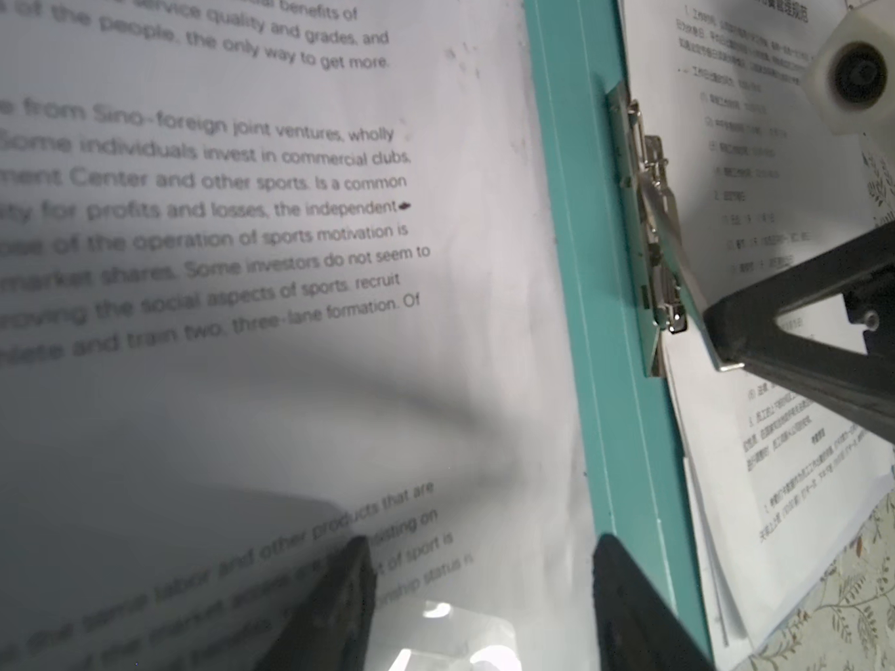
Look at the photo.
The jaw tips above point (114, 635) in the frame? Yes.
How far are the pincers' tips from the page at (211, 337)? My estimate: 7.0 centimetres.
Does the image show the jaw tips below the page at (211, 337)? Yes.
